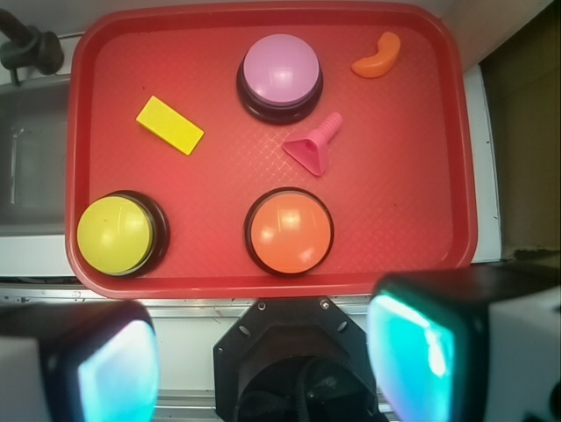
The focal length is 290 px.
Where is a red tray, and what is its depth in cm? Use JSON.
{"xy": [457, 132], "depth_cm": 28.8}
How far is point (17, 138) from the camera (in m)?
0.30
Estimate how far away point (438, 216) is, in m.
0.29
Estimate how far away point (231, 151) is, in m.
0.29
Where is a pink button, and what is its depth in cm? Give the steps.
Pixel: (281, 74)
Edge pixels: (242, 70), (320, 70)
Apparent size = 320 - 242 = 78 px
Actual size ≈ 7.2 cm
Distance = focal length · actual size / apparent size = 290 · 7.2 / 78 = 26.8 cm
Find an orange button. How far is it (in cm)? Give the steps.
Pixel: (289, 231)
Edge pixels: (245, 231), (333, 231)
Apparent size = 333 - 245 = 88 px
Actual size ≈ 7.8 cm
Distance = focal length · actual size / apparent size = 290 · 7.8 / 88 = 25.7 cm
